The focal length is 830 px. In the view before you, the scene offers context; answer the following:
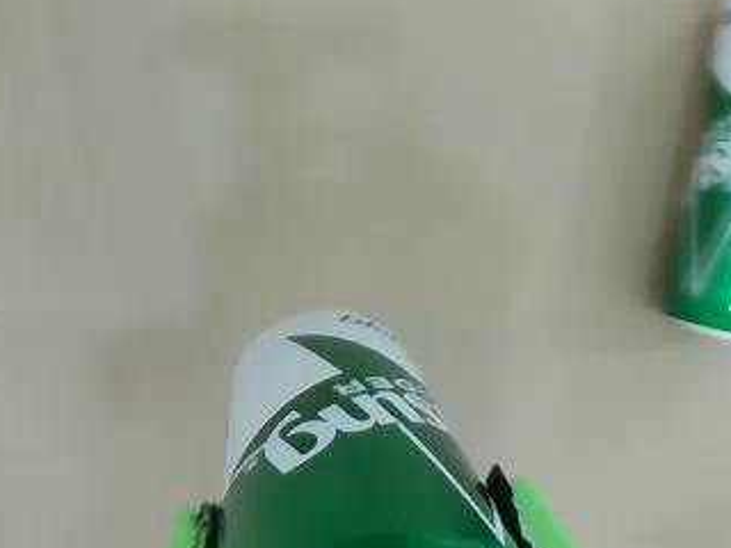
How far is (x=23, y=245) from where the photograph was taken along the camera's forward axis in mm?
273

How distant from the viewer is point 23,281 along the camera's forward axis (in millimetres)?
276

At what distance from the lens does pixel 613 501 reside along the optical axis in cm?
33.2

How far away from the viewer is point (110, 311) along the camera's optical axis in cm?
28.3

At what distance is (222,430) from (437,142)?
0.130m

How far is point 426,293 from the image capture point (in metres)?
0.300

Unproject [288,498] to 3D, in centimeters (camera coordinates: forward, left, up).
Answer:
(11.2, 1.0, -3.1)

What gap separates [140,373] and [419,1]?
0.165 metres

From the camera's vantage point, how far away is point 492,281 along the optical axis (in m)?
0.303

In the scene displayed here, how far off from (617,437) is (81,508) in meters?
0.214

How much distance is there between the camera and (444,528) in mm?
100

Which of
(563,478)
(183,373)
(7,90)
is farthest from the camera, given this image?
(563,478)

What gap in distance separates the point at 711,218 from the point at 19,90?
0.246m

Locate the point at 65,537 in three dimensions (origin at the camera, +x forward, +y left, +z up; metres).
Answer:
(0.296, 0.115, -0.103)

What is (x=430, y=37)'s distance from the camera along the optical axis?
0.923ft

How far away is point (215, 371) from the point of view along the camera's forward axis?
11.53 inches

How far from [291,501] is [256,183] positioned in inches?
7.26

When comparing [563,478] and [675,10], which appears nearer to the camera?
[675,10]

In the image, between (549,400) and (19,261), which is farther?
(549,400)

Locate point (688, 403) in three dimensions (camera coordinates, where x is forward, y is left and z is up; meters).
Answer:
(0.328, -0.136, -0.055)

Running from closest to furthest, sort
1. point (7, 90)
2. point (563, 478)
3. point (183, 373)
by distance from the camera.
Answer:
point (7, 90) < point (183, 373) < point (563, 478)

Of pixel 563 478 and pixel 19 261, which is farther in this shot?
pixel 563 478

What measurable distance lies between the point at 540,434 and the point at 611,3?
0.168 meters
